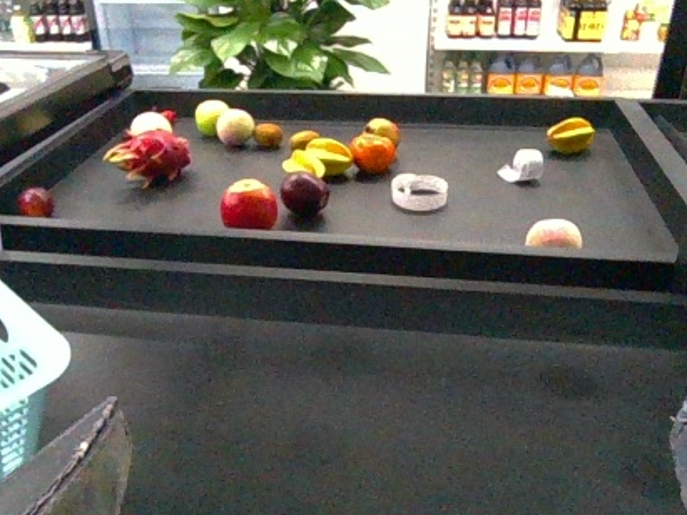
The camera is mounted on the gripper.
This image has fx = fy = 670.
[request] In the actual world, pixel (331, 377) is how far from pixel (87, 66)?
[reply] 42.7 inches
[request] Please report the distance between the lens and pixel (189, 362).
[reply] 31.8 inches
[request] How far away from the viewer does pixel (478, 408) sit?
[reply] 28.8 inches
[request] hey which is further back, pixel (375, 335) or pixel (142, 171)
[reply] Pixel (142, 171)
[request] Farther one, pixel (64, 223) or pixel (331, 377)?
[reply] Pixel (64, 223)
